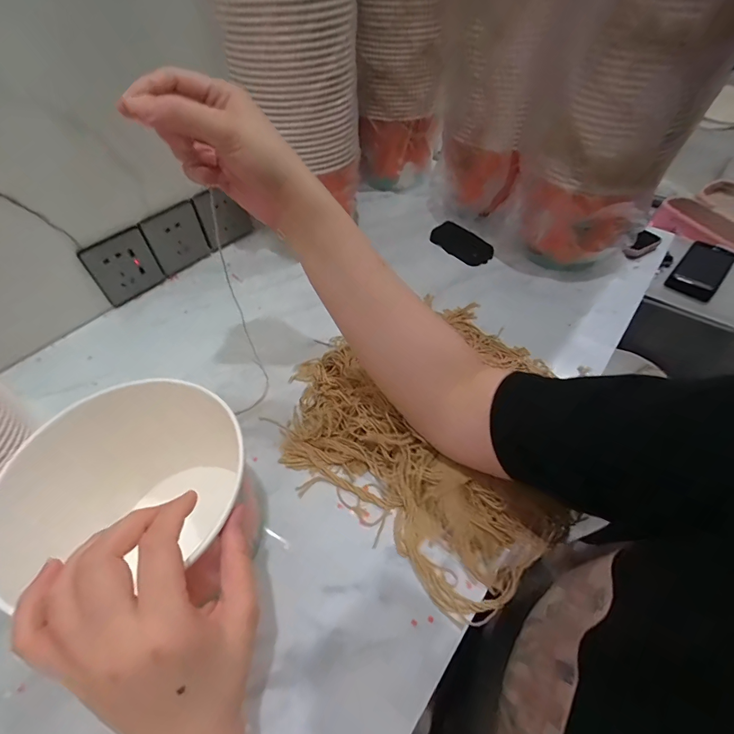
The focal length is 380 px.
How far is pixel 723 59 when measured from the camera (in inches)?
14.90

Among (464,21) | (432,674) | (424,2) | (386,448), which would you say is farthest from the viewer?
(464,21)

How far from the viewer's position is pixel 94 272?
515 millimetres

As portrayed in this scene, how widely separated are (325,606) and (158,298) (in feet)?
1.594

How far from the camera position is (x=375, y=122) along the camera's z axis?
2.142ft

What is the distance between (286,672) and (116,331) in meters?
0.466

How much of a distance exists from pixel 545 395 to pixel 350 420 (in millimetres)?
184

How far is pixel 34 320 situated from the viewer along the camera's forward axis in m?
0.485

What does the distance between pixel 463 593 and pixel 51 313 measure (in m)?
0.583

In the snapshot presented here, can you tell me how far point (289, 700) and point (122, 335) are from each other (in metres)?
0.469

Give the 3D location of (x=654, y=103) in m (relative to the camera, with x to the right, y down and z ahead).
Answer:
(0.351, -0.321, 0.466)

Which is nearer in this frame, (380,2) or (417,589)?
(417,589)

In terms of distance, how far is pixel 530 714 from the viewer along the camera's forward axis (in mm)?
237

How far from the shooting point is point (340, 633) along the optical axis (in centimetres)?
31.4

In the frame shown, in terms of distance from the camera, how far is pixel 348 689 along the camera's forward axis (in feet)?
0.946

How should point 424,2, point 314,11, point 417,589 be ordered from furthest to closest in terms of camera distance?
point 424,2 > point 314,11 > point 417,589

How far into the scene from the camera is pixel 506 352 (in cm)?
46.3

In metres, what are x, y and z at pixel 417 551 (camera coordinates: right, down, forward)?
(0.046, 0.168, 0.348)

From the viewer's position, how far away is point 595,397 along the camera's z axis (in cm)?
30.9

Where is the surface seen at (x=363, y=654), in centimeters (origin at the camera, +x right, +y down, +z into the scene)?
(-0.3, 22.9, 30.5)

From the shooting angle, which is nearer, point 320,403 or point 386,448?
point 386,448

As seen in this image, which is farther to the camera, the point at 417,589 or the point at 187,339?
the point at 187,339

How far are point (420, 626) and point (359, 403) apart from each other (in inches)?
8.03
